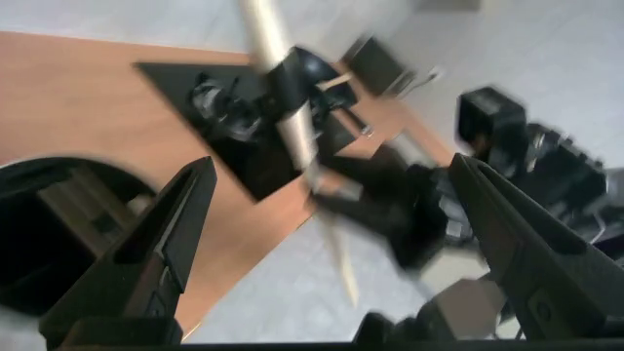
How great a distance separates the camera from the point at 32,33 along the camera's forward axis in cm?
50.7

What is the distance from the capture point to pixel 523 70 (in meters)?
1.594

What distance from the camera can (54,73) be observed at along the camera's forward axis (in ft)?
1.603

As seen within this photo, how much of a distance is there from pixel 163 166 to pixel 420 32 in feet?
5.159

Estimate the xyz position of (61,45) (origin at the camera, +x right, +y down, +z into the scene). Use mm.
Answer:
(-419, -223, 533)

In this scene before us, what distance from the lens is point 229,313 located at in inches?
56.55

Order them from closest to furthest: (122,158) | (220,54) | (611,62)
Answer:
(122,158) → (220,54) → (611,62)

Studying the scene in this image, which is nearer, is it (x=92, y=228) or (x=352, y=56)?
(x=92, y=228)

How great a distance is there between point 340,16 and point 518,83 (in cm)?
104.3

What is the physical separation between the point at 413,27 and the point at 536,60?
622 millimetres

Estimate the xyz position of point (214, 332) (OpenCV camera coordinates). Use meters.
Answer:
(-0.407, 0.655, 1.331)

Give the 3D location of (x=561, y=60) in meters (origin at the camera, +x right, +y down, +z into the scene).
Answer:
(1.209, -0.562, 1.519)

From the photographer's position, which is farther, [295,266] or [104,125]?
[295,266]

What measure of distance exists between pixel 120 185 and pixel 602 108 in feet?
6.285

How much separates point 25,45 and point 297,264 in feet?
4.983

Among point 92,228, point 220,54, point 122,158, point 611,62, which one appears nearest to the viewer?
point 92,228

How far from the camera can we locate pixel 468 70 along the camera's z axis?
1.686 meters

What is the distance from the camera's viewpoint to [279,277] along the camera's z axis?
1713 millimetres

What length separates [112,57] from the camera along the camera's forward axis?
583 millimetres

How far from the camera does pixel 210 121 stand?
25.66 inches

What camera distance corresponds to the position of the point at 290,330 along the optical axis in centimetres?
160.2

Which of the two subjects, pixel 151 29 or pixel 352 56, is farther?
pixel 352 56

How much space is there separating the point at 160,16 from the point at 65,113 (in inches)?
11.73
